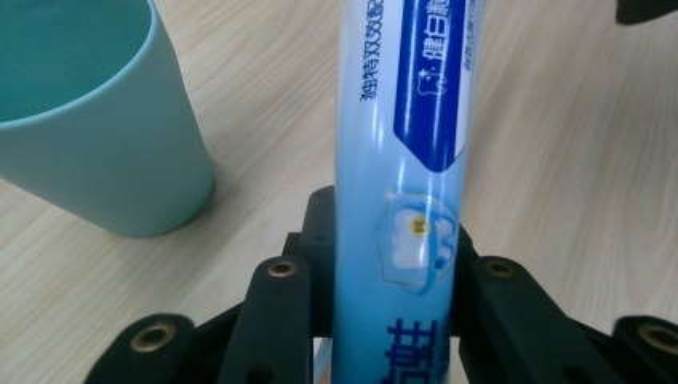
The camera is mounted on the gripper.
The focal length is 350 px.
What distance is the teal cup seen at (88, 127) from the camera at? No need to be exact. ~11 centimeters
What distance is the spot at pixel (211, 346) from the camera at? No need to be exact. ~7 centimeters
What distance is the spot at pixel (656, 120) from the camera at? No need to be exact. ~24 centimeters
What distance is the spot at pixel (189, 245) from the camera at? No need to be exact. ~19 centimeters
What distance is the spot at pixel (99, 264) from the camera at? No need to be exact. ~18 centimeters
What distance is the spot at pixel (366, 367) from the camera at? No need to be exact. ~7 centimeters
